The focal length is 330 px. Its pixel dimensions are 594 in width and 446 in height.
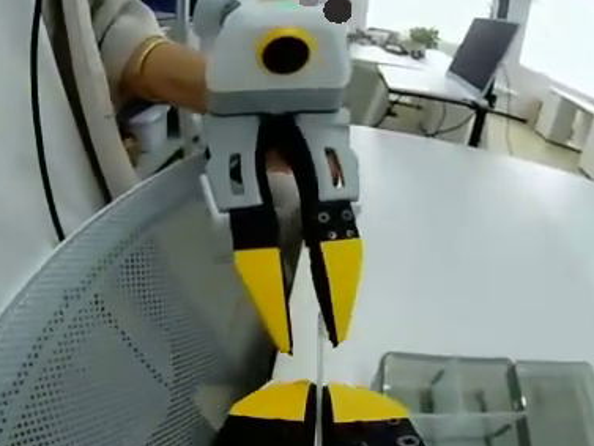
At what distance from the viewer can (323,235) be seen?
0.156 m

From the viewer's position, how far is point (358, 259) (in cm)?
15.4

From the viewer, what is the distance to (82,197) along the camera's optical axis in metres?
0.206

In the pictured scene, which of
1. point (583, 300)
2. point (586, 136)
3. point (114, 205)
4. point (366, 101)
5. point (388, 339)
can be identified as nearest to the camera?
point (114, 205)

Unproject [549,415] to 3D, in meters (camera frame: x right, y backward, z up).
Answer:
(0.207, -0.182, -0.159)

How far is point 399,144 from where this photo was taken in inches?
27.07

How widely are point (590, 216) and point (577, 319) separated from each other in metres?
0.374

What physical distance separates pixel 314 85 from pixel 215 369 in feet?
0.723

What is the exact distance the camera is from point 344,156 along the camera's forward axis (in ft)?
0.585

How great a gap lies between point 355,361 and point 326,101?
0.213 m

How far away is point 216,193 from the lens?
0.160 m

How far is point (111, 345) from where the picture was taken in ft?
0.586

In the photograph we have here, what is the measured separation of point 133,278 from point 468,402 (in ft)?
0.932

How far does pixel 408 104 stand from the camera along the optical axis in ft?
11.053

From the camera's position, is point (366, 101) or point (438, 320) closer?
point (438, 320)

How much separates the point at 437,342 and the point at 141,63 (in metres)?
0.406

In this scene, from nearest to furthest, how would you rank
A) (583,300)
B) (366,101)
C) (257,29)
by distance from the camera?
1. (257,29)
2. (583,300)
3. (366,101)

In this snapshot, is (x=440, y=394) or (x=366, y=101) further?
(x=366, y=101)

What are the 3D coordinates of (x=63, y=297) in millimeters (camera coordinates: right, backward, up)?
(-133, -152, -40)

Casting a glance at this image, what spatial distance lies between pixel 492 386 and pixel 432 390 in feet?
0.176

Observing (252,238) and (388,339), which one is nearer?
(252,238)

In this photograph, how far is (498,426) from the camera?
7.28 inches

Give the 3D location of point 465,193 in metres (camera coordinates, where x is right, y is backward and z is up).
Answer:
(0.295, -0.531, 0.055)
